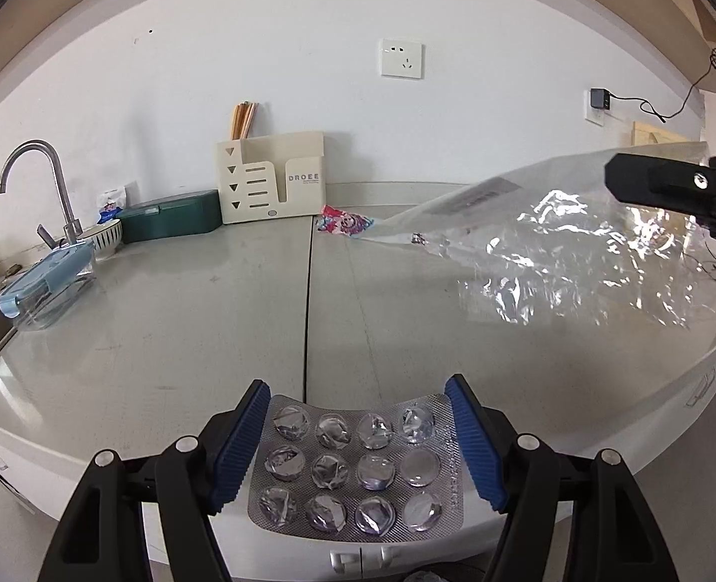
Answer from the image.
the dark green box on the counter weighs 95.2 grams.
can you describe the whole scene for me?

a gripper with two black arms and blue pads is at the bottom of the view, with a silver blister pack between its fingers, in front of a light grey countertop. along the back wall there's a cream holder with wooden sticks in it, a dark green box and a small colourful wrapper, with a sink faucet off to the left. a big clear plastic bag stretches across the right side near another black gripper part.

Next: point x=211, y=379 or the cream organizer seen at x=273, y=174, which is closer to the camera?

point x=211, y=379

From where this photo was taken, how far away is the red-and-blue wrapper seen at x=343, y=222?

~0.477 m

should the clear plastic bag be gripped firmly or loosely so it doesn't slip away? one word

firmly

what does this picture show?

a kitchen-style counter with a few containers and a clear plastic bag on it, seen from behind a gripper with a silver blister pack between its fingers.

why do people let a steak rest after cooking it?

resting helps the meat hold on to its juices when you cut it.

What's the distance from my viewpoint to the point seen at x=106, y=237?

~0.451 m

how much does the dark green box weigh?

95.2 grams

